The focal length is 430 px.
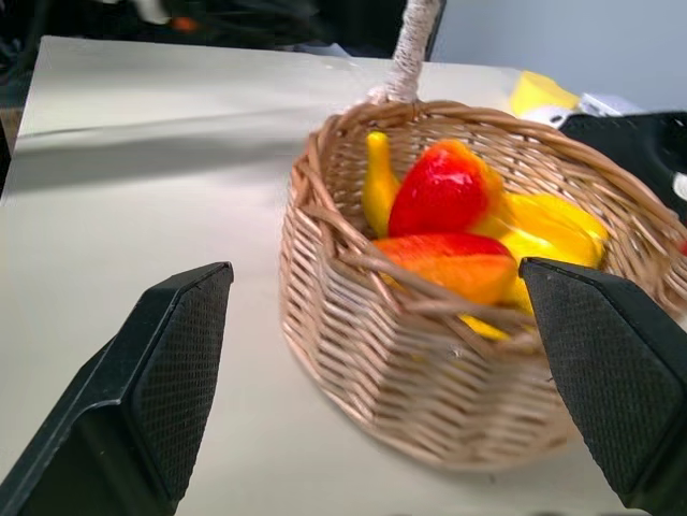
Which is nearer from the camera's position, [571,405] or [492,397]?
[571,405]

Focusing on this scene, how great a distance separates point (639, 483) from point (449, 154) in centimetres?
20.3

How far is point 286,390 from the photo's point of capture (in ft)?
0.699

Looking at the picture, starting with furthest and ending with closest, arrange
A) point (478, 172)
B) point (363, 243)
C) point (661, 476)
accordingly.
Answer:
point (478, 172)
point (363, 243)
point (661, 476)

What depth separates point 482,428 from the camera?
17.1 cm

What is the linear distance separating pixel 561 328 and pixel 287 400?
15.2 cm

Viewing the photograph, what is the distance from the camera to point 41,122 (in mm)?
388

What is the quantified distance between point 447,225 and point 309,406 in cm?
12.6

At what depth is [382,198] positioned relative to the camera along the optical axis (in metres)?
0.266

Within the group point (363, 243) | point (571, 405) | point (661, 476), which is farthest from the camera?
point (363, 243)

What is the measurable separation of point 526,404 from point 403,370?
4.8 cm

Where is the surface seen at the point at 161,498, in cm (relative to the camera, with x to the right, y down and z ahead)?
(-2.7, 3.7, 6.4)

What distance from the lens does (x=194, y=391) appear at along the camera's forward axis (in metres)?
0.075

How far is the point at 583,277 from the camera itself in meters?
0.080

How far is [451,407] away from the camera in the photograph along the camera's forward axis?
16.7 centimetres

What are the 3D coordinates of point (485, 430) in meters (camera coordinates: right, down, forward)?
(0.061, 0.071, 0.172)

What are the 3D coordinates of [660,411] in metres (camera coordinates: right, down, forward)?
(0.047, 0.022, 0.060)

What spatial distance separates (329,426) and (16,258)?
0.212 m

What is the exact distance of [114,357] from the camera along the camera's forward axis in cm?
6.2

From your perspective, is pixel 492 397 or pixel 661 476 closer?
pixel 661 476

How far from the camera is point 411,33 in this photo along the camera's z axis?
24.0cm

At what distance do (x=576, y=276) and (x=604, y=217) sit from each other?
0.679 feet
